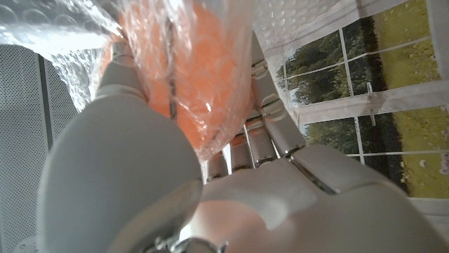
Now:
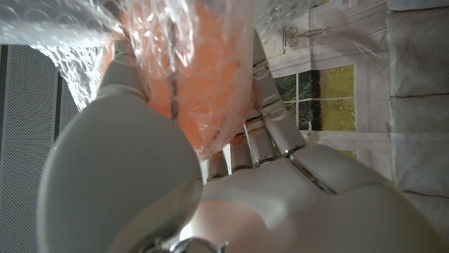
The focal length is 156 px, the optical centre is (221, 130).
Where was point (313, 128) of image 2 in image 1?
[374, 90]
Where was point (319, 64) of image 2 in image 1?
[370, 8]
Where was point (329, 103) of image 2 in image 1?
[393, 53]
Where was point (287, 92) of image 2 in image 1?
[331, 54]
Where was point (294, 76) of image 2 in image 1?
[336, 33]
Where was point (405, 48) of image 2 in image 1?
out of view
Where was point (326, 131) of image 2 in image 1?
[394, 88]
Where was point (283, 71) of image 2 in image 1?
[321, 31]
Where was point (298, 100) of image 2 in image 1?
[347, 60]
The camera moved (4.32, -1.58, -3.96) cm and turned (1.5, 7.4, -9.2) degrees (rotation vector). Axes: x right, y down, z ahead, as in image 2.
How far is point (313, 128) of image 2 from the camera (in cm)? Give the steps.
Same point in image 1: (374, 90)
Lens distortion: small
With the camera's turn undone = (374, 90) rotated by (-1.5, -7.4, 9.2) degrees = (342, 119)
Parallax in x = 342 - 313 = 29 px
Pixels from centre = 342 - 221 = 121 px
Depth = (focal length * move right - pixels from centre * move ahead) / parallax = (156 * 4.32 - 121 * (-3.96)) / 29 = (673.92 - (-479.16)) / 29 = 1153.08 / 29 = 39.8 cm
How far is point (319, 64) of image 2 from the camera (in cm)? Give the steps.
Same point in image 1: (370, 8)
Lens distortion: small, but non-square pixels can throw off triangulation
Estimated depth: about 42.0 cm
